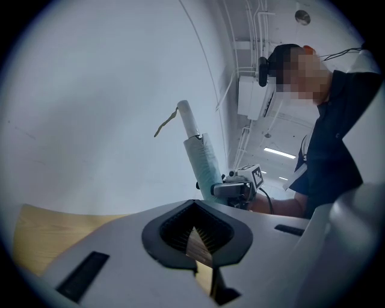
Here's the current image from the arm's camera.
Query: Find the depth of the umbrella at (204, 163). Round it. Reply in plain English.
Result: The camera is 20 centimetres from the umbrella at (204, 163).
Query: Work out how far the umbrella at (204, 163) is from the surface at (175, 121). Round it. Reply in plain English.
Result: Around 48 centimetres, point to point.
Query: Distance from the surface at (171, 175) to the surface at (235, 87)? Round it. Reply in plain English.
Result: It's about 225 centimetres.
Query: Is the surface at (257, 157) or the surface at (171, 175) the nearer one? Reply in plain English.
Result: The surface at (171, 175) is nearer the lens.
